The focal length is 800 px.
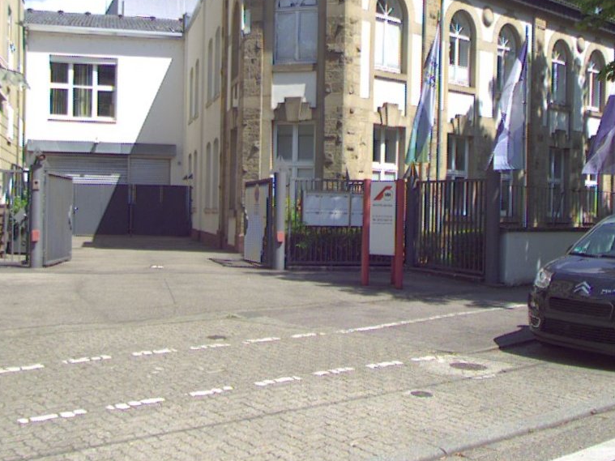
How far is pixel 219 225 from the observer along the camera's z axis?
81.7ft

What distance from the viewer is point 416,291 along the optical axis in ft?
42.8

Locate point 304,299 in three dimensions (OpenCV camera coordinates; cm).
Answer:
(-6, 96, 1171)

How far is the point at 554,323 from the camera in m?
8.98

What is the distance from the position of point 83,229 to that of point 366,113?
15469 mm

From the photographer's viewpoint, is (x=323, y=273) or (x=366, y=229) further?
(x=323, y=273)

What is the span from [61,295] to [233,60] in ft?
44.6

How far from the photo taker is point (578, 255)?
9.22 meters

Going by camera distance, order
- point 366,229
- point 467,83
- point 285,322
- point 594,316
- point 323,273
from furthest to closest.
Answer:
point 467,83, point 323,273, point 366,229, point 285,322, point 594,316

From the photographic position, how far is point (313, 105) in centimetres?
2041

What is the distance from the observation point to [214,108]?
26868 mm

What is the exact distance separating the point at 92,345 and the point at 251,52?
1398 cm

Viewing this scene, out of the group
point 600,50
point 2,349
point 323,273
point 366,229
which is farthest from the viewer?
point 600,50

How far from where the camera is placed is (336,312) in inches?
428

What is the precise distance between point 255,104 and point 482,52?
757cm

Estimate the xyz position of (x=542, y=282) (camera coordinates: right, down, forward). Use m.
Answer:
(2.68, 0.57, 9.38)

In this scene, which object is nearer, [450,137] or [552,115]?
[450,137]

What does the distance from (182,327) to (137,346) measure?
1.25 meters

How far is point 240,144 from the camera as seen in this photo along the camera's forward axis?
21.1 metres

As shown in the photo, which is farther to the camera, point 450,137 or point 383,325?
point 450,137

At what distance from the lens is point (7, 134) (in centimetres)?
2836

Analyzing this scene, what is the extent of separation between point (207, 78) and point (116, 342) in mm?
21739

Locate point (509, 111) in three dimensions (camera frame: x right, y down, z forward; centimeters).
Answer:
(456, -261, 1848)
